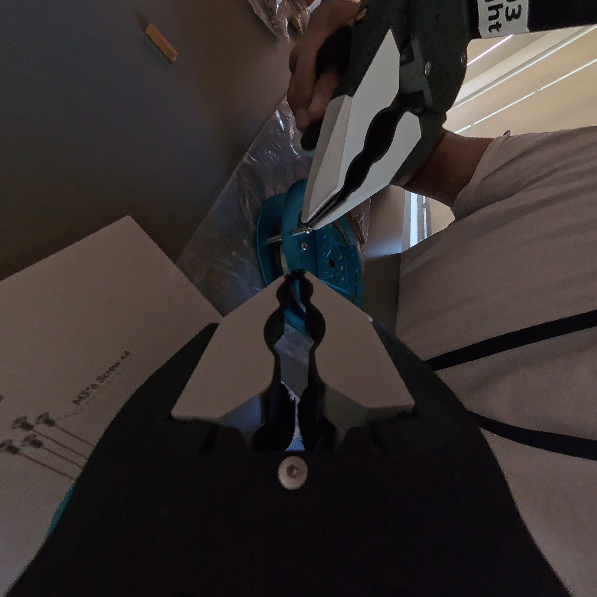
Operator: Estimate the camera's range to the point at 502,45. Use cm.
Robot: The camera is 425.0 centimeters from the point at 502,45.
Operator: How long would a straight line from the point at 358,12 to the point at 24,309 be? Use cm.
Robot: Around 19.5 centimeters, point to point.
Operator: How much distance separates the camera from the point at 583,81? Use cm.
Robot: The depth is 273.0 centimeters.
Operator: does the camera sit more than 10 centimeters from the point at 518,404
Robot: yes
